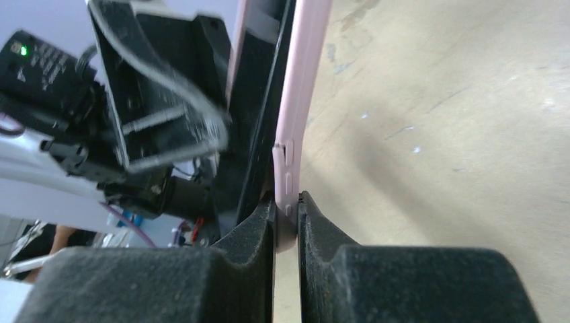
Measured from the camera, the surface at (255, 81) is 6 inches away.
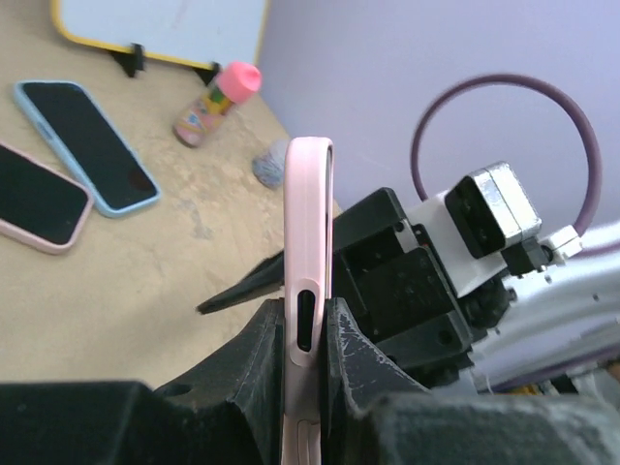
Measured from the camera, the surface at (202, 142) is 23 inches away.
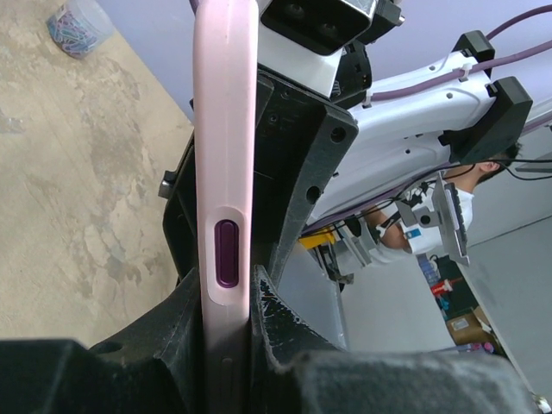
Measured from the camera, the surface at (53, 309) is 11 inches away.
